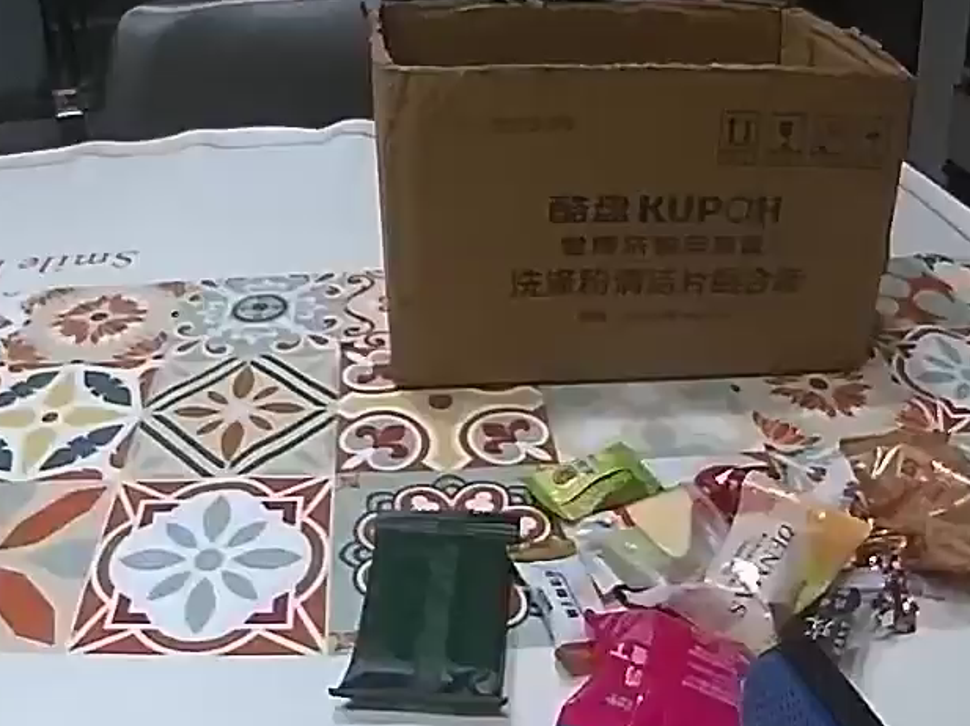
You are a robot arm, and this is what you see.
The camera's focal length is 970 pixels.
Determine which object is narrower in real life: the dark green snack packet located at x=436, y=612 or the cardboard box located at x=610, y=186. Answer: the dark green snack packet
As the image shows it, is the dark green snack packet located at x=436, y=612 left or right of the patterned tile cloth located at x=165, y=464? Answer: right
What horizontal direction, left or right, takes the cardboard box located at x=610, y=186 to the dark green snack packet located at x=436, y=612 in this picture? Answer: left
